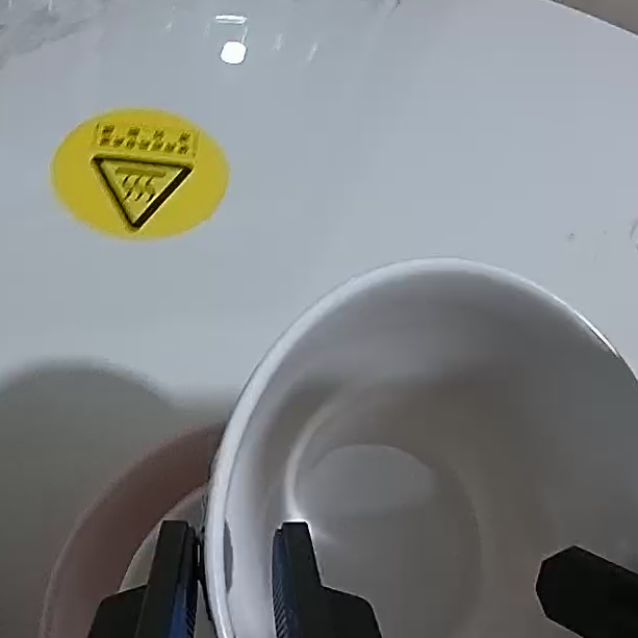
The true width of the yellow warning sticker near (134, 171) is 100 mm.
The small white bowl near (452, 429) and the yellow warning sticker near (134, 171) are 248 mm apart.
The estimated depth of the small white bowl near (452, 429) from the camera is 165 mm.
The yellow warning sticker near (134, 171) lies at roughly 343 mm from the camera.
